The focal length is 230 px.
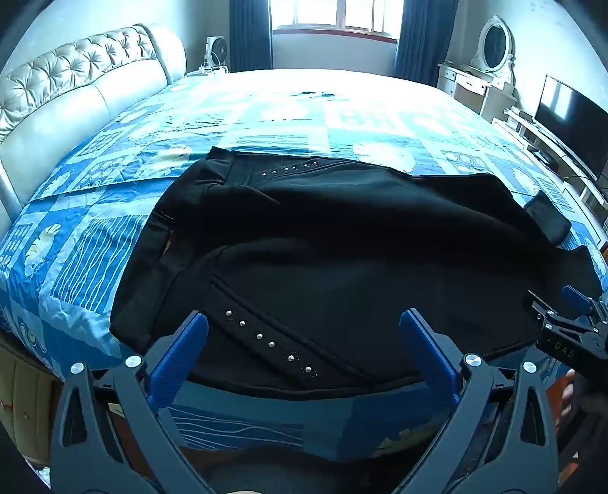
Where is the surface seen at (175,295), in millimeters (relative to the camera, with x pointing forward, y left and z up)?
(184, 114, -45)

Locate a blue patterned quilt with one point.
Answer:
(95, 236)

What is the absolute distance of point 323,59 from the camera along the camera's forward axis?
2.16m

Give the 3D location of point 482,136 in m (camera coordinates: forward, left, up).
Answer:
(0.571, -0.619, 0.377)

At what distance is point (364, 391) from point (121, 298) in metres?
0.23

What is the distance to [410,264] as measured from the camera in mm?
223

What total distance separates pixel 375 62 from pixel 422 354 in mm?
3184

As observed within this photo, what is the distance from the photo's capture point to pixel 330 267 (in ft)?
0.71

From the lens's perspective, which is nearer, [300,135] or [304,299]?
[304,299]

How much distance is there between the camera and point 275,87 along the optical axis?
0.77 metres

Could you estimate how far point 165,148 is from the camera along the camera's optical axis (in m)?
0.42

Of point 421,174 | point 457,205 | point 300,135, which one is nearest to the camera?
point 457,205

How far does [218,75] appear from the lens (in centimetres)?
118.0

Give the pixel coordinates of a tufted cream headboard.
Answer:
[68, 87]

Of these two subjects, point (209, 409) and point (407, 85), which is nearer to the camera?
point (209, 409)

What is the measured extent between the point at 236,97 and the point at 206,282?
2.434ft

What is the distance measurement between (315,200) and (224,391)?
0.20 metres

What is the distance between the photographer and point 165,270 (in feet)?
0.66

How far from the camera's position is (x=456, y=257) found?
0.756 ft
